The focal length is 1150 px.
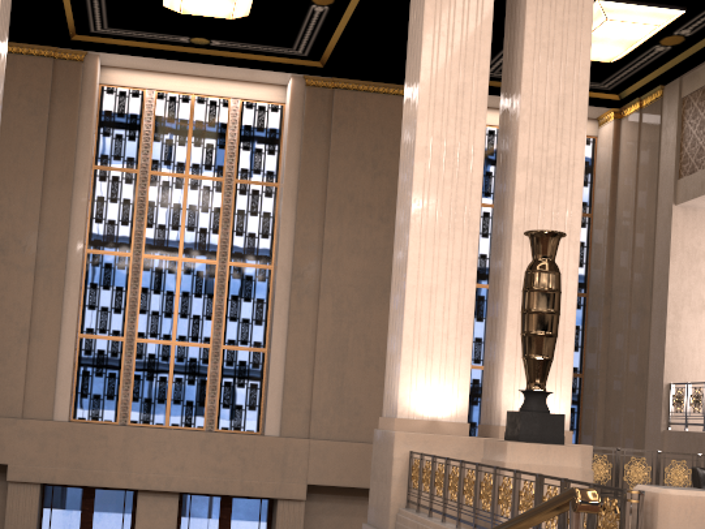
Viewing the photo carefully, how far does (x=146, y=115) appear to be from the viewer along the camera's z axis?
1834 centimetres

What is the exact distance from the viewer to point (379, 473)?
36.8 feet

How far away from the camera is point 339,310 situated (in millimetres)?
17875

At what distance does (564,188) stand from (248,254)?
7766 mm

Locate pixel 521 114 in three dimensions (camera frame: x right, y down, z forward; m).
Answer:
(1.67, -1.48, 11.62)

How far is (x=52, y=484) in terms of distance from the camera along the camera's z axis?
17.0m

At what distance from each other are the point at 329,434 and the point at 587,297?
5015mm

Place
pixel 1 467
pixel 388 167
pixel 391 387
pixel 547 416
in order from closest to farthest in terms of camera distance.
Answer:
pixel 547 416 < pixel 391 387 < pixel 1 467 < pixel 388 167

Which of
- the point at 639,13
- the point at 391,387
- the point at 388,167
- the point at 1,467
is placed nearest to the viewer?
the point at 391,387

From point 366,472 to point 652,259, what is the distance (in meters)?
5.31

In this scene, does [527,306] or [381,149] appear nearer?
[527,306]

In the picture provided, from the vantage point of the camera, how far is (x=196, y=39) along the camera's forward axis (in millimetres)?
17275

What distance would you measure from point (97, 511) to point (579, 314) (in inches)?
333

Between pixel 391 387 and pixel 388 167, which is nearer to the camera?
pixel 391 387

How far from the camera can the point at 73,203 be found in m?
17.4

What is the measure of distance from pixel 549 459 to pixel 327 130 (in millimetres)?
9605

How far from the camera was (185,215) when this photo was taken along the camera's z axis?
1827cm

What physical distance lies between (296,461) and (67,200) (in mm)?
5288

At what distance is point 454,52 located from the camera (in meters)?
11.6

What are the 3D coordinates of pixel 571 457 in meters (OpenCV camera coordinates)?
(1.83, 1.62, 9.64)

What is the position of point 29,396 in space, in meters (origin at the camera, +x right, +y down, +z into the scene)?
(-4.85, 1.98, 16.90)

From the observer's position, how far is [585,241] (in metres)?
19.4
